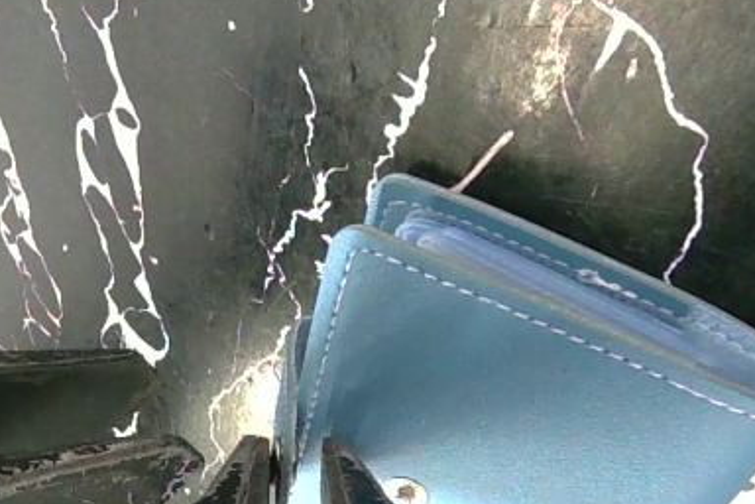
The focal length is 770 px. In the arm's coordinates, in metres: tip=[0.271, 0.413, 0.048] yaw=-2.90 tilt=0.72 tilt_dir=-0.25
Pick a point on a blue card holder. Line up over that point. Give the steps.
Blue card holder: pixel (567, 414)
Going straight down, the gripper lands at: (301, 455)
Offset right in the image ≈ 0.046 m
Offset up in the image ≈ 0.022 m
Image right, in the arm's axes = (cos(yaw), sin(yaw)) = (cos(-2.90), sin(-2.90)) = (-0.971, -0.239)
Image up, in the arm's axes = (-sin(yaw), cos(yaw)) = (0.239, -0.971)
Move = offset right × image right + offset up × image up = 0.046 × (-0.971, -0.239) + 0.022 × (0.239, -0.971) = (-0.039, -0.032) m
New position = tip + move = (0.271, 0.413) + (-0.039, -0.032) = (0.232, 0.381) m
Distance to move = √((-0.039)² + (-0.032)²) = 0.050 m
Lined up to begin with (within 0.02 m)? 0.050 ≥ 0.02, so no
